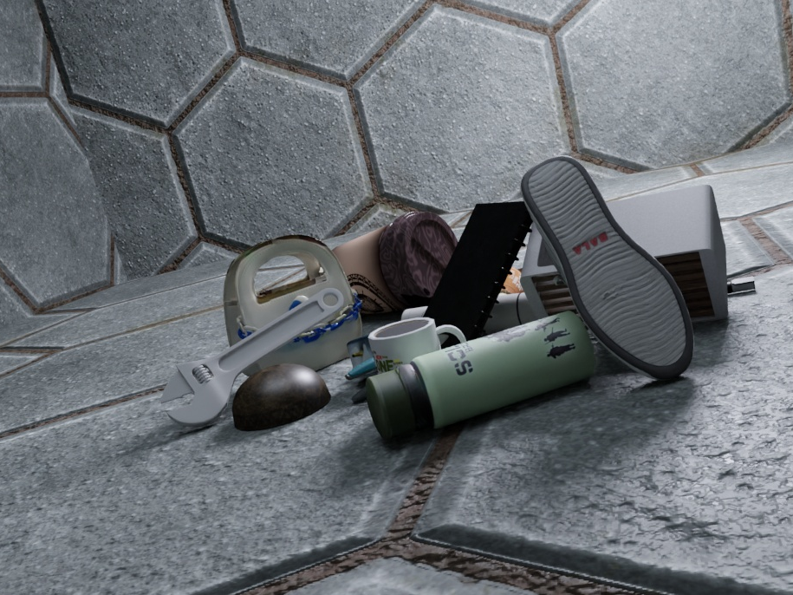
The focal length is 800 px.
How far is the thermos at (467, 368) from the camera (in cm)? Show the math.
Edges: (370, 411), (591, 339)
Physical span across the view ≈ 23.9 cm
Span in the image = sqrt((591 - 370)^2 + (411 - 339)^2) = 232 px
Depth = focal length * physical span / span in the image = 800 * 23.9 / 232 = 82.4 cm
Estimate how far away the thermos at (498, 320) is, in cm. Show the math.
Edges: (401, 319), (526, 298)
Physical span across the view ≈ 18.1 cm
Span in the image = sqrt((526 - 401)^2 + (319 - 298)^2) = 127 px
Depth = focal length * physical span / span in the image = 800 * 18.1 / 127 = 114.0 cm
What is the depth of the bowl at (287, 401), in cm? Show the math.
Edges: (231, 411), (325, 383)
Physical span across the view ≈ 12.1 cm
Span in the image = sqrt((325 - 231)^2 + (411 - 383)^2) = 98 px
Depth = focal length * physical span / span in the image = 800 * 12.1 / 98 = 98.8 cm
